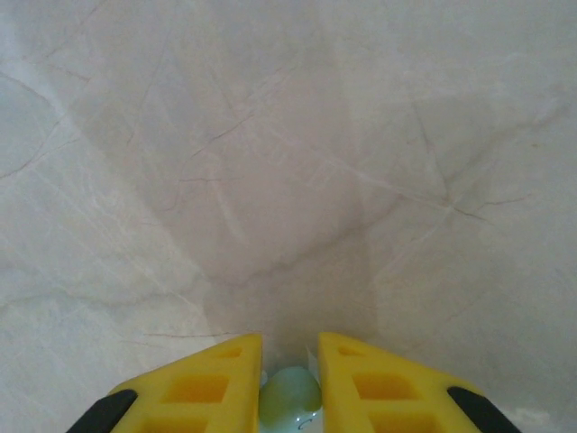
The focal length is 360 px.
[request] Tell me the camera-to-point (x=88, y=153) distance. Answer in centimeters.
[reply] 10.9 cm
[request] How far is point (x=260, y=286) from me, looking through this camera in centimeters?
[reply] 9.7 cm
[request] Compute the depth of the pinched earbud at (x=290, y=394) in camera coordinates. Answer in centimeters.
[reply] 8.4 cm
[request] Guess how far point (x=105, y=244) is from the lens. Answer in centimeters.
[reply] 11.3 cm
